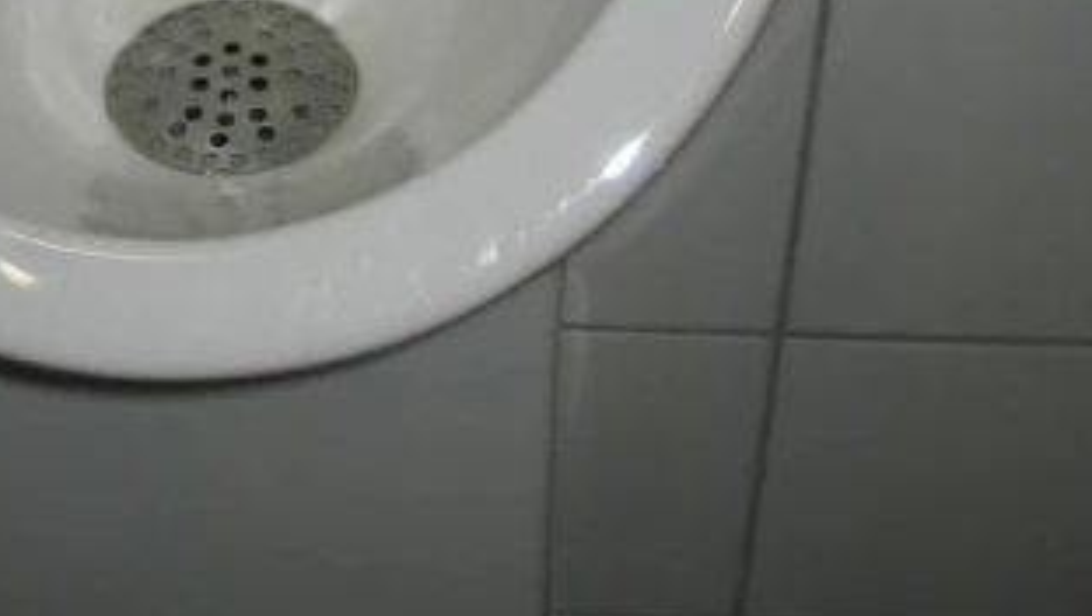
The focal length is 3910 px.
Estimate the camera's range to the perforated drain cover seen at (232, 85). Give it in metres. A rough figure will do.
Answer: 1.25 m
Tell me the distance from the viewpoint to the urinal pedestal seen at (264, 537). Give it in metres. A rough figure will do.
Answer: 1.35 m
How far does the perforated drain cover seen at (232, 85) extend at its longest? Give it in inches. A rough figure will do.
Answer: 3 in
